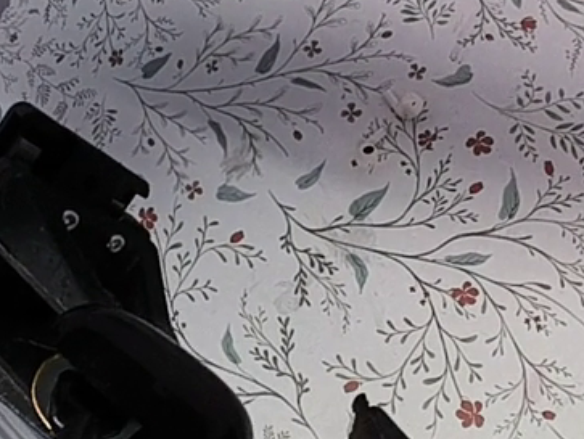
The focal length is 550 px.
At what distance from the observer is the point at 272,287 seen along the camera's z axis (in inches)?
14.79

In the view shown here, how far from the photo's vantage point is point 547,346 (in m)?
0.303

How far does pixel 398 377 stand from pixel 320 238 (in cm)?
10.5

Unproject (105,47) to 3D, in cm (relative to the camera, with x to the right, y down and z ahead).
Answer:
(-17.7, -16.4, 48.5)

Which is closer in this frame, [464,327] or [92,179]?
[92,179]

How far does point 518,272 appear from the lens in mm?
319

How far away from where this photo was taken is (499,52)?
0.347 m

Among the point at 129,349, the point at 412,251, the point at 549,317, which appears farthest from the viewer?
the point at 412,251

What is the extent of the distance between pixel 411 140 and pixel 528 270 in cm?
11.6

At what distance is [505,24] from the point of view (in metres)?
0.348

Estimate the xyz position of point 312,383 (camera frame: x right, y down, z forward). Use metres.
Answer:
(0.015, 0.108, 0.352)

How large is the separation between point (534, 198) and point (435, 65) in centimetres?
11.5

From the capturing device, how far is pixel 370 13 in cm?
38.9

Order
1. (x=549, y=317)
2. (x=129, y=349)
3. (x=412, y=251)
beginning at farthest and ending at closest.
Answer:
(x=412, y=251), (x=549, y=317), (x=129, y=349)

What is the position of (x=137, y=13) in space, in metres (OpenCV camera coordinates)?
(-0.144, -0.194, 0.478)

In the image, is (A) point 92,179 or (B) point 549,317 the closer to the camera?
(A) point 92,179

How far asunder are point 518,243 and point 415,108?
111 mm

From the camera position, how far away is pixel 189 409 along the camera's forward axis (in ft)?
0.344

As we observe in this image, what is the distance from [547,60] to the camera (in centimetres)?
33.3

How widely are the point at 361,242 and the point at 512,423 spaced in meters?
0.153

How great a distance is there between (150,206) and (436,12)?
0.266 m

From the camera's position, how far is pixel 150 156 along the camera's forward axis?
17.18 inches

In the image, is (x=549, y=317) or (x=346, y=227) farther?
(x=346, y=227)
